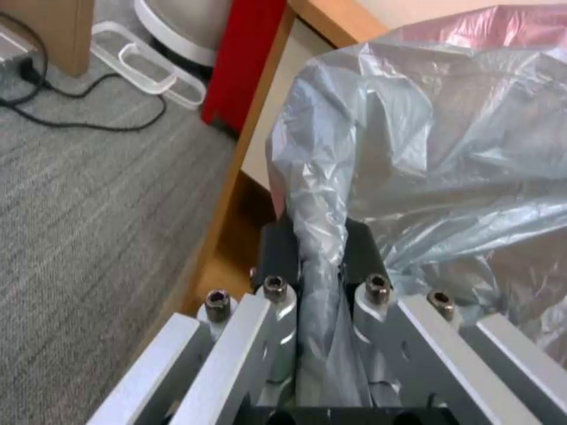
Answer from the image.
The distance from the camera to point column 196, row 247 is 0.61 metres.
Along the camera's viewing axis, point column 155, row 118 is 0.77 metres out.
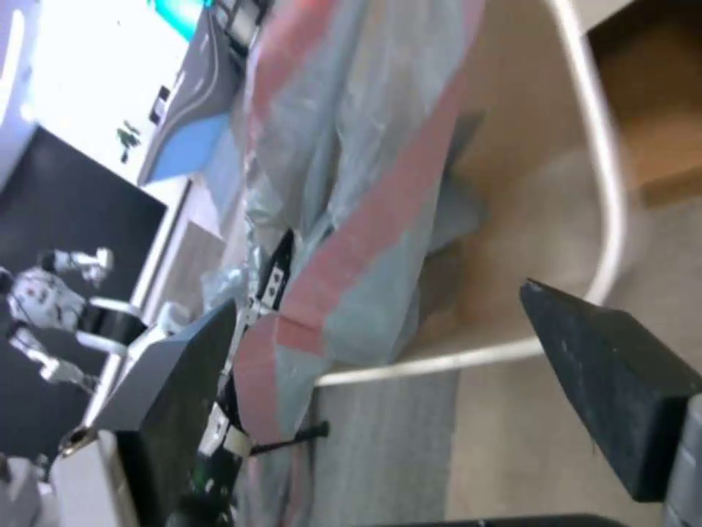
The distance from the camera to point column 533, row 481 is 0.50 metres.
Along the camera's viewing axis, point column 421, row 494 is 0.62 metres out.
